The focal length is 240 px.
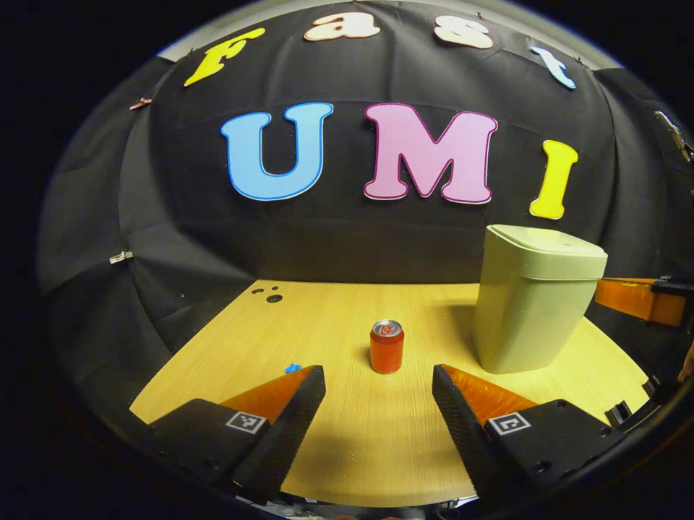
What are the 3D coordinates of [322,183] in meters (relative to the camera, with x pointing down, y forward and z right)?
(-0.240, 0.604, -0.073)

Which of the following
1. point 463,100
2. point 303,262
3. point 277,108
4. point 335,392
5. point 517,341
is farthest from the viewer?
point 303,262

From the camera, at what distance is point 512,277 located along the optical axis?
0.258 metres

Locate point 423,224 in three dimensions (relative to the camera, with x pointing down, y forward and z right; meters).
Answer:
(-0.113, 0.612, 0.213)

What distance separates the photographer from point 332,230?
0.674 meters

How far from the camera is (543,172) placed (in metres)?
0.444

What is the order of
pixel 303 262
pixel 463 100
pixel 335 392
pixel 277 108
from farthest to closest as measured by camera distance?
1. pixel 303 262
2. pixel 277 108
3. pixel 463 100
4. pixel 335 392

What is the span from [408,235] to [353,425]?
549 mm

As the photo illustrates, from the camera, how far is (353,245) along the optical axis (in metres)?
0.690

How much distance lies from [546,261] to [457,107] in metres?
0.522

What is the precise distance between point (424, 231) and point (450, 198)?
131 millimetres

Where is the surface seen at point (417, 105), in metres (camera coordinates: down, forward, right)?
(-0.463, 0.455, 0.165)

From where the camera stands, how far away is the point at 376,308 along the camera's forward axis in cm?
62.5

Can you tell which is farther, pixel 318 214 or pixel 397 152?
pixel 318 214

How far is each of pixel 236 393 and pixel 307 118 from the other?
2.438ft

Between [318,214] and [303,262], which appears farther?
[303,262]

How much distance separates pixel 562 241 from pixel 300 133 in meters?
0.659

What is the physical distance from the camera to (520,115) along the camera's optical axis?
384 millimetres

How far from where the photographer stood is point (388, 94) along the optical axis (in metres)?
0.455

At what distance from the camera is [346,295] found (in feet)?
2.331

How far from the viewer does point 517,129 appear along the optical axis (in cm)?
40.7

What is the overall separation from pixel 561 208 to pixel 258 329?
97.6 centimetres

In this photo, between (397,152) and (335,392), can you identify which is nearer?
(335,392)
